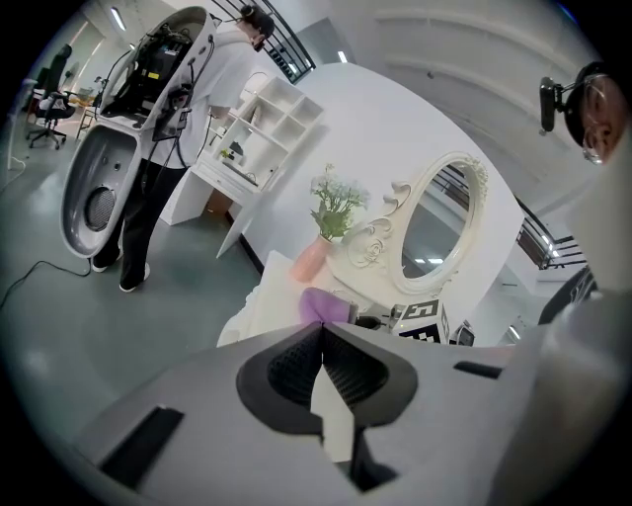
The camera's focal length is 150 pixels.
**In terms of depth, which comes first from the camera: the point at column 386, row 174 or the point at column 214, row 293?**
the point at column 214, row 293

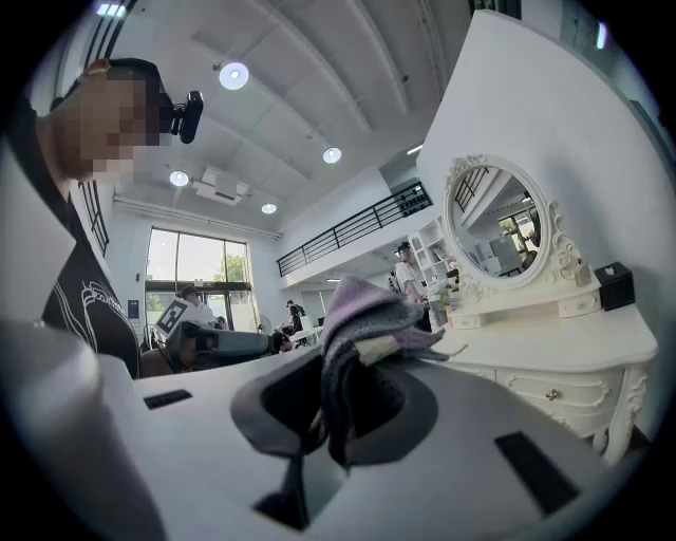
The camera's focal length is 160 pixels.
**In terms of depth, which comes first from the camera: the point at column 308, row 268 or the point at column 292, row 295?**
the point at column 308, row 268

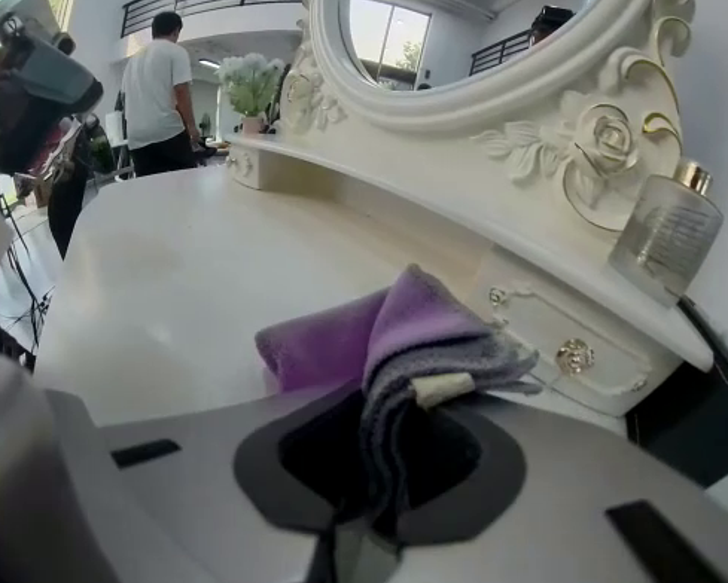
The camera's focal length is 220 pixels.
**In terms of depth, which comes first from the camera: the point at column 500, row 372 or the point at column 481, row 95?**
the point at column 500, row 372

